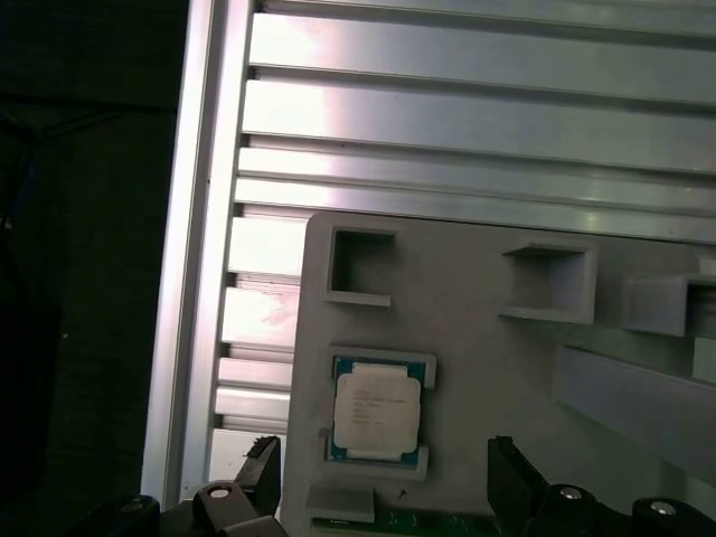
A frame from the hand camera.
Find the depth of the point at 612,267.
243 mm.
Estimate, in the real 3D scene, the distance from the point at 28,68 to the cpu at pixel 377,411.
~1351 mm
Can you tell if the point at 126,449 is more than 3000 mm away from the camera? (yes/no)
No
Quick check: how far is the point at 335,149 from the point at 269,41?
They're about 73 mm apart.
